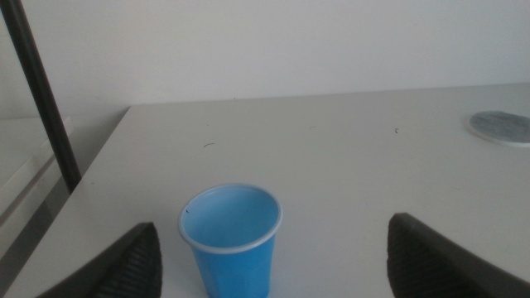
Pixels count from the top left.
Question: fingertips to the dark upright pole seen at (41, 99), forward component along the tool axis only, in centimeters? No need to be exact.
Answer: 29 centimeters

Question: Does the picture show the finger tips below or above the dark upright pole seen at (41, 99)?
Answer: Below

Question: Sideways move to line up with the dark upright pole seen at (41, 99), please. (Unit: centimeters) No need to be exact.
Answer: Left: 24 centimeters

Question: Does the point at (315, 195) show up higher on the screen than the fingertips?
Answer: Yes

